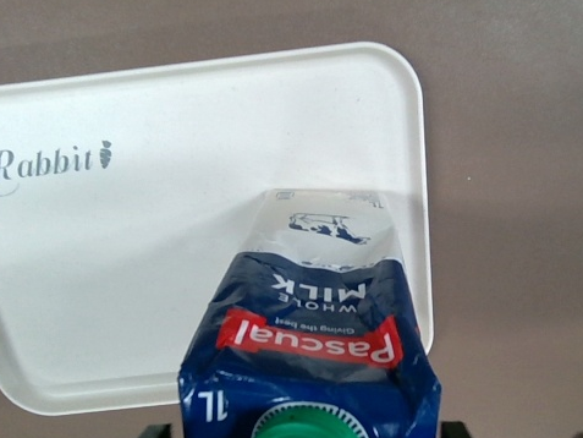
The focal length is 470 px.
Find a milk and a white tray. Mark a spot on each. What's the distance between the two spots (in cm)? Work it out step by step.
Milk: at (311, 370), depth ≈ 12.8 cm
White tray: at (127, 245), depth ≈ 30.7 cm
Gap across the image ≈ 13.6 cm
Depth gap = 30.7 - 12.8 = 17.9 cm
Straight-line distance = √(gap across the image² + depth gap²) = √(13.6² + 17.9²) = 22.5 cm
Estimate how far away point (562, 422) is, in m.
0.367
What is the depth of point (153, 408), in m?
0.350
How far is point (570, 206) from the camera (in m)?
0.310
